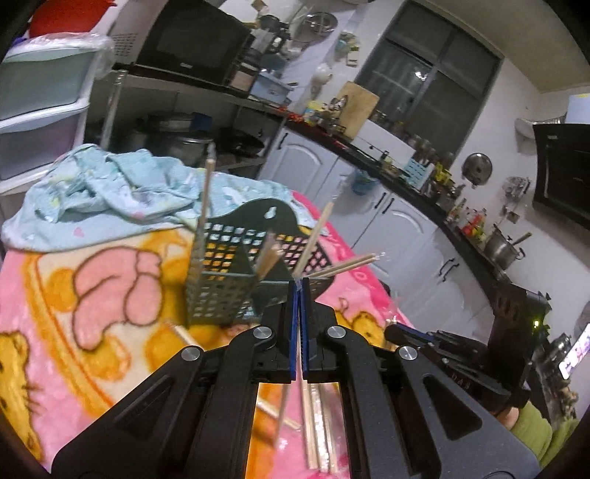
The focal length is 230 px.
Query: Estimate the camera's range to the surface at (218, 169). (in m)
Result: 1.070 meters.
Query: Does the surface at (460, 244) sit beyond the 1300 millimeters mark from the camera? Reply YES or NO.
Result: NO
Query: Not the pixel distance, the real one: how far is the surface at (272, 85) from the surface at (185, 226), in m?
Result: My estimate is 1.062 meters.
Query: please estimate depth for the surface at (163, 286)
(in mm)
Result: Its depth is about 272 millimeters.
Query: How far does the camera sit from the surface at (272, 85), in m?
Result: Roughly 1.064 meters.
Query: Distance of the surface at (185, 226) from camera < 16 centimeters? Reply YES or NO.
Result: NO
